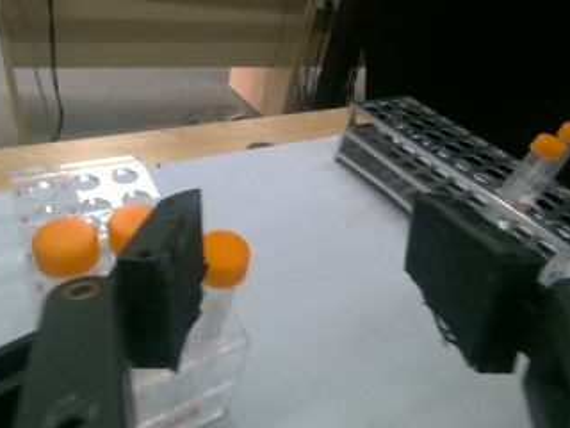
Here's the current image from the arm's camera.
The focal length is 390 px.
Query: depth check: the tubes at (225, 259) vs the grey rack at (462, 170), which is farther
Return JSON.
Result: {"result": "grey rack"}
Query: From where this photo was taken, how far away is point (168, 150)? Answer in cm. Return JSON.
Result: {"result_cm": 43.8}
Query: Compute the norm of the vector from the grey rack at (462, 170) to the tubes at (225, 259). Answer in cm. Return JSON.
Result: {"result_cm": 28.1}
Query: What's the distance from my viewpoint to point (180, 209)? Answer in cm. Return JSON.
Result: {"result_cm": 9.2}
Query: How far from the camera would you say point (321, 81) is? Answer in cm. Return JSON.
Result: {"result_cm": 154.7}
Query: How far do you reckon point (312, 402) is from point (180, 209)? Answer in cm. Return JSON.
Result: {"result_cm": 18.3}
